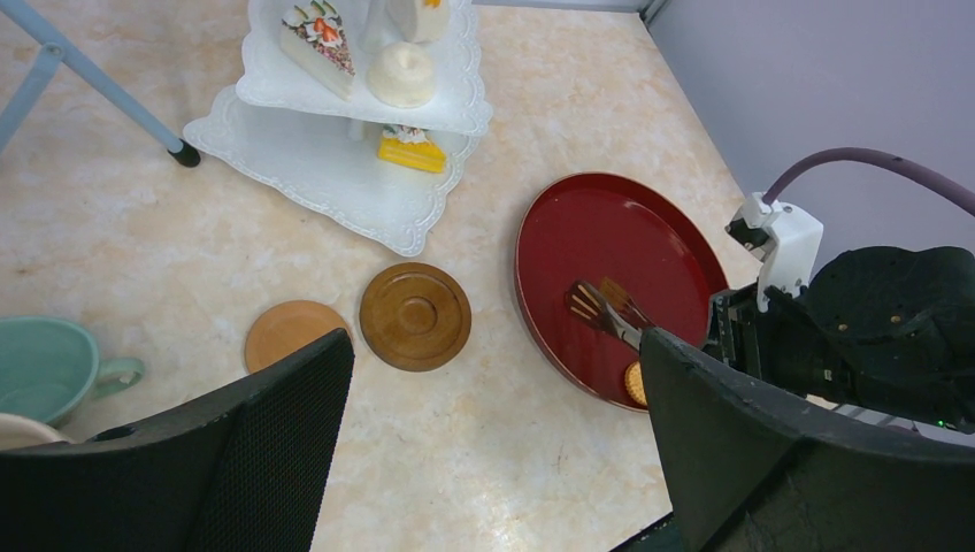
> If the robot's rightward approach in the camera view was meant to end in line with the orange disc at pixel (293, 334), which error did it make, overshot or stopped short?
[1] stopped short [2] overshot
2
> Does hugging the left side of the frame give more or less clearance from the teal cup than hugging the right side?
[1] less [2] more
1
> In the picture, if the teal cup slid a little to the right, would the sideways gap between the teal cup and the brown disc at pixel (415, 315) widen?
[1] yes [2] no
2
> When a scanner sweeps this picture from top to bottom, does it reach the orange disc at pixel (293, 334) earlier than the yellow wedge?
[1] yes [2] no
2
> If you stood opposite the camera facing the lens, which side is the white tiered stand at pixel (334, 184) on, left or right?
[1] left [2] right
2
